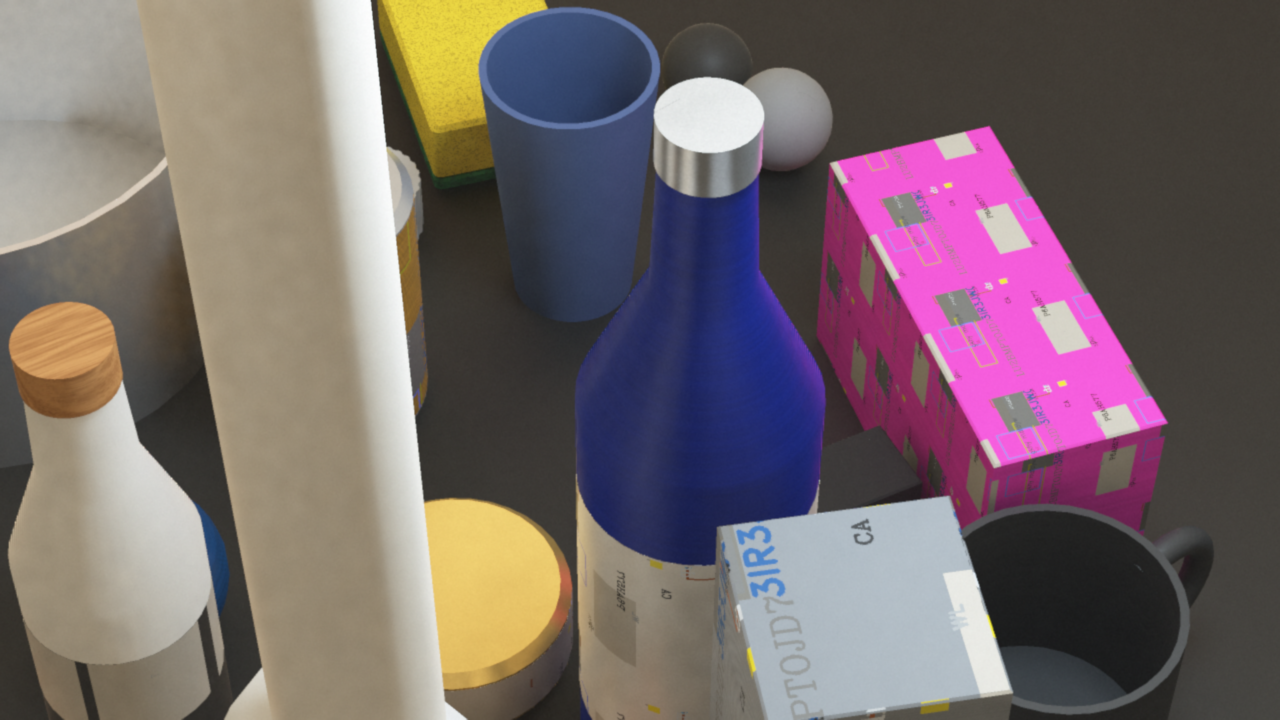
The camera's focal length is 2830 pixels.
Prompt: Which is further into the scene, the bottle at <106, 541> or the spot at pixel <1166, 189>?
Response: The spot at pixel <1166, 189>.

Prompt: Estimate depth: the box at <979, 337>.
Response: 99.4 centimetres.

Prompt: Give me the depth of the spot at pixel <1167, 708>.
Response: 94.0 centimetres.

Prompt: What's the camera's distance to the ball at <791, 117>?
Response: 115.7 centimetres.

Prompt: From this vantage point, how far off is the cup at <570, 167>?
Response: 105.5 centimetres.

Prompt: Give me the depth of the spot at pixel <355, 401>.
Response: 66.3 centimetres.

